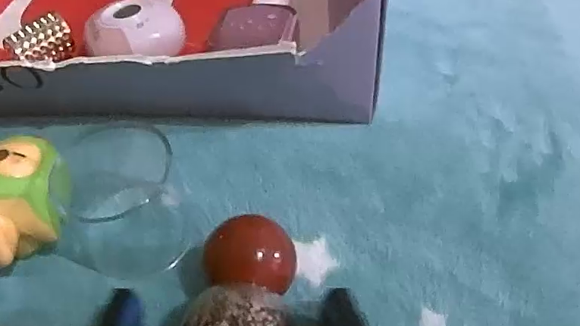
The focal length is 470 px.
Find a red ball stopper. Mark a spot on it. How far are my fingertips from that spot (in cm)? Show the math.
Where the fingertips would meet: at (232, 310), depth ≈ 12.9 cm
Red ball stopper: at (249, 253), depth ≈ 11.3 cm
Forward = object depth - fingertip depth = 11.3 - 12.9 = -1.6 cm
Right of the fingertips ≈ 0.4 cm
Down from the fingertips ≈ -1.9 cm
Distance = √(forward² + right² + down²) = √((-1.6)² + 0.4² + (-1.9)²) = 2.5 cm
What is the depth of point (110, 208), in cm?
16.0
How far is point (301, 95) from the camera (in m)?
0.16
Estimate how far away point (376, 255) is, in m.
0.14
